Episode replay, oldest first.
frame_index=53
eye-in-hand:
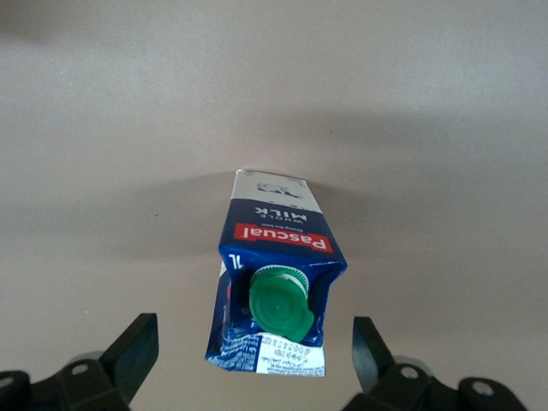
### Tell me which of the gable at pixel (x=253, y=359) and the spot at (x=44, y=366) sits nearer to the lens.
the gable at pixel (x=253, y=359)

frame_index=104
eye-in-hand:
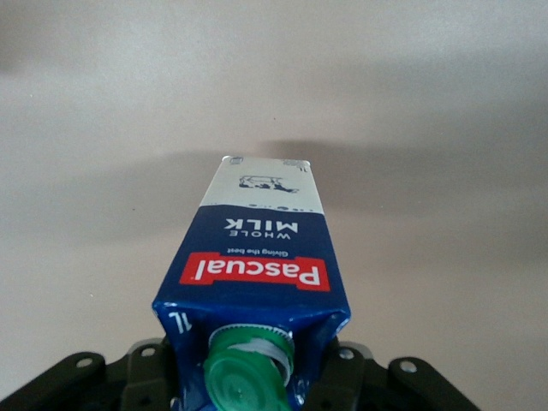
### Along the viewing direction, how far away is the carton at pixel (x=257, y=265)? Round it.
13 centimetres

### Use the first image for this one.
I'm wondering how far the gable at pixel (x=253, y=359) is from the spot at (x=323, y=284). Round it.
6 centimetres

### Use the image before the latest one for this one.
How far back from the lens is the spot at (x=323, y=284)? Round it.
18 centimetres

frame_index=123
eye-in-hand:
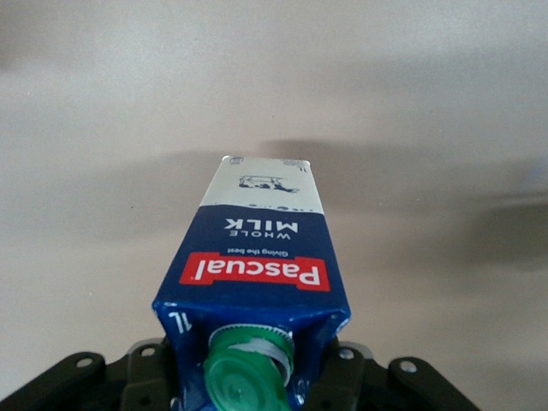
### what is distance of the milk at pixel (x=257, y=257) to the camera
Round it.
13 centimetres

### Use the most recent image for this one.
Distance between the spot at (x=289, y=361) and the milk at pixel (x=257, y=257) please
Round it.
4 centimetres

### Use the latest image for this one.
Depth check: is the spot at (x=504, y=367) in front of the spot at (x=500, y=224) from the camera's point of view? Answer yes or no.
no

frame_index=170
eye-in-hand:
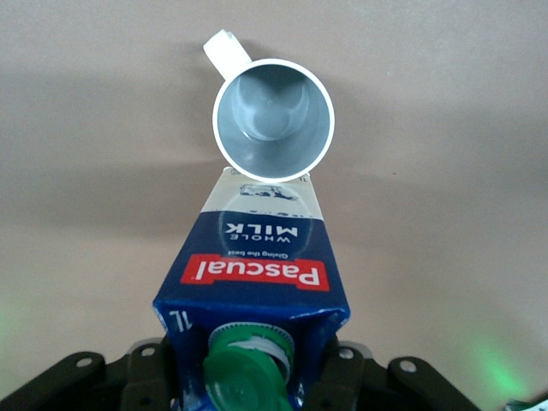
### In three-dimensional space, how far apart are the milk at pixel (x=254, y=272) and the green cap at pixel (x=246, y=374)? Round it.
4 centimetres

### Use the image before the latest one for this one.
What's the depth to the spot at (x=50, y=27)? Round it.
33 centimetres

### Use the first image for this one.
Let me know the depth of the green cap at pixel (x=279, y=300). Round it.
17 centimetres

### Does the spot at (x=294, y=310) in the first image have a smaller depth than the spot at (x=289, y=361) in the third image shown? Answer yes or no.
no

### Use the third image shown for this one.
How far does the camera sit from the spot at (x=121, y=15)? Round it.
33 centimetres

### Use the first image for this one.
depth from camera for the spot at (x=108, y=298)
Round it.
39 centimetres

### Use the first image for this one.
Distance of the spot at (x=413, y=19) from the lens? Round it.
31 centimetres

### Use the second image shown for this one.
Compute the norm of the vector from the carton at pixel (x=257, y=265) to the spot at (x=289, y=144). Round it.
27 centimetres

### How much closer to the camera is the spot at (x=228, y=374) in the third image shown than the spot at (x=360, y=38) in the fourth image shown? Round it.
18 centimetres

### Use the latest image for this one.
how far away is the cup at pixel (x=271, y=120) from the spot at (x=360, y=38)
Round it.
10 centimetres

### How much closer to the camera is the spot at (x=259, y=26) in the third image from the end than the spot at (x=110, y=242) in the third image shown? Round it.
10 centimetres

